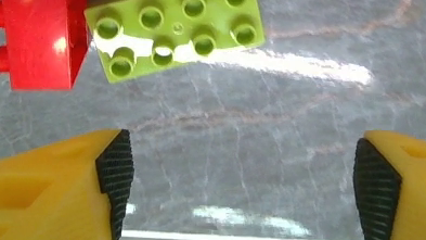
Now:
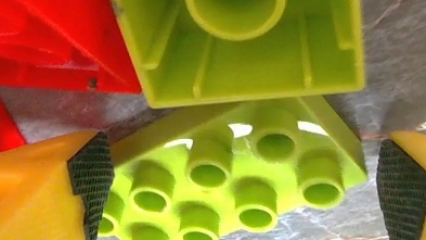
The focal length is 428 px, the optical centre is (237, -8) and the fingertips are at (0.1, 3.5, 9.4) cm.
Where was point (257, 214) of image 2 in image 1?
[206, 44]
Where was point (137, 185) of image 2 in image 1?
[144, 6]
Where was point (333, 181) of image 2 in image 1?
[254, 29]
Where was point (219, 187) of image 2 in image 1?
[199, 15]
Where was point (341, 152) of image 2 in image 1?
[259, 19]
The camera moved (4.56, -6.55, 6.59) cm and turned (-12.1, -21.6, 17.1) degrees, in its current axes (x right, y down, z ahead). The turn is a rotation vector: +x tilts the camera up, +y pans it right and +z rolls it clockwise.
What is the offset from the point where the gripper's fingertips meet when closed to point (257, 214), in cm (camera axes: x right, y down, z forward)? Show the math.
Same point in image 1: (206, 44)
Lens distortion: small
Corrected for the turn = (206, 44) rotated by (12.1, 21.6, -17.1) degrees = (373, -64)
Shift in y = -64 - 214 = -278 px
Pixels from centre = -64 - (-8) = -56 px
Depth = (focal length · move down - pixels from centre · move ahead) / shift = (428 · (-6.55) - (-56) · 6.59) / (-278) = (-2803.4 - (-369.04)) / (-278) = -2434.36 / (-278) = 8.8 cm
Right of the camera = (x - centre x) · depth / focal length = (257 - 237) · 8.8 / 428 = 0.4 cm
Down from the camera = (y - centre y) · depth / focal length = (214 - (-8)) · 8.8 / 428 = 4.6 cm
Offset = (right, down, depth) - fingertips = (0.4, 4.6, 8.8) - (0.1, 3.5, 9.4) = (0.3, 1.1, -0.6) cm
Between the fingers? yes
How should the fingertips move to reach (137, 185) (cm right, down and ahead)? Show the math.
Same point in image 1: (144, 6)
Lens distortion: small
Corrected for the turn = (144, 6) rotated by (12.1, 21.6, -17.1) degrees = (300, -82)
Shift in y = -82 - 185 = -267 px
Pixels from centre = -82 - (-8) = -74 px
Depth = (focal length · move down - pixels from centre · move ahead) / shift = (428 · (-6.55) - (-74) · 6.59) / (-267) = (-2803.4 - (-487.66)) / (-267) = -2315.74 / (-267) = 8.7 cm
Right of the camera = (x - centre x) · depth / focal length = (137 - 237) · 8.7 / 428 = -2.0 cm
Down from the camera = (y - centre y) · depth / focal length = (185 - (-8)) · 8.7 / 428 = 3.9 cm
Offset = (right, down, depth) - fingertips = (-2.0, 3.9, 8.7) - (0.1, 3.5, 9.4) = (-2.1, 0.4, -0.7) cm
Between the fingers? maybe
